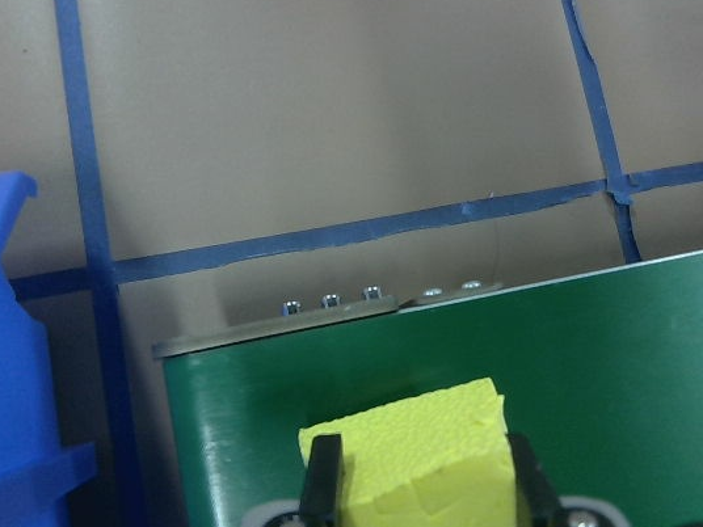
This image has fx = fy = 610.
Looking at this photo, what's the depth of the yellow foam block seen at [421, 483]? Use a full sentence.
Measured from the camera, the yellow foam block seen at [421, 483] is 13.6 cm away.

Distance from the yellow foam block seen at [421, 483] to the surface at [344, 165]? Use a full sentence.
The yellow foam block seen at [421, 483] lies at a distance from the surface at [344, 165] of about 17.5 cm.

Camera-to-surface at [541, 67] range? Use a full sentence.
The picture puts the surface at [541, 67] at a depth of 29.8 cm.

